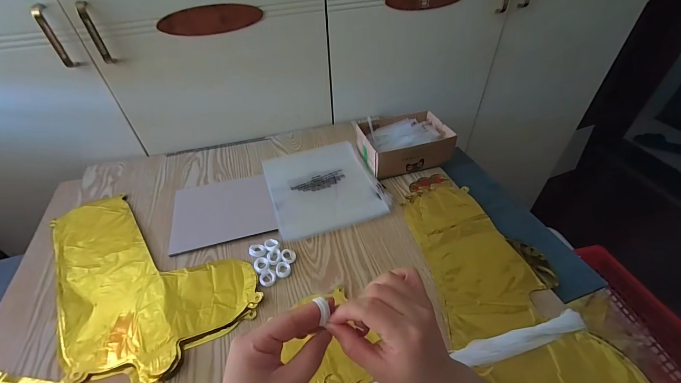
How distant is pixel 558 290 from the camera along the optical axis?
514 millimetres

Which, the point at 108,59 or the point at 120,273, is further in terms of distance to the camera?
the point at 108,59

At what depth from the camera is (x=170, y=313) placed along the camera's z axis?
44.5 cm

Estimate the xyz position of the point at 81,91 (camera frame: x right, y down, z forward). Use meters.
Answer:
(-0.990, -0.383, 1.178)

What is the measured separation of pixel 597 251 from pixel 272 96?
37.08 inches

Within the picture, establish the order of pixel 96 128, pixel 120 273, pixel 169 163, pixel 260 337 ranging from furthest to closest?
pixel 96 128 > pixel 169 163 > pixel 120 273 > pixel 260 337

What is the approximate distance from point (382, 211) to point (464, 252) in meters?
0.159

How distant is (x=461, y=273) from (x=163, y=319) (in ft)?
1.465

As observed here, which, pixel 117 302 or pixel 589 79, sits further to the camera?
pixel 589 79

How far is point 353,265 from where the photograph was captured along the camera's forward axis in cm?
50.6

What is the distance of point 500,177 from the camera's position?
140.3 centimetres

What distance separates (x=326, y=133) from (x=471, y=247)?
18.10 inches

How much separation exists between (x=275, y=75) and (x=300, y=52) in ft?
0.252

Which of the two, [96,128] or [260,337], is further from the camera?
[96,128]

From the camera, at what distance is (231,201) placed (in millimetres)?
630

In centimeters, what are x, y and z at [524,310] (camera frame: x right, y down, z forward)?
(26.0, 16.8, 43.5)

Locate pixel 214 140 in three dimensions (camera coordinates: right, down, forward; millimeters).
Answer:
(-309, -125, 753)

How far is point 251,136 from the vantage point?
772mm

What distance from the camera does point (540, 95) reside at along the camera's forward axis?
3.876 ft

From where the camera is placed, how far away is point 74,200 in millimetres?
628

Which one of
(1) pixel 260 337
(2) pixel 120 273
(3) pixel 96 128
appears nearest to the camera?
(1) pixel 260 337

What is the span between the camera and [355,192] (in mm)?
616

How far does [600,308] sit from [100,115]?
5.994 feet
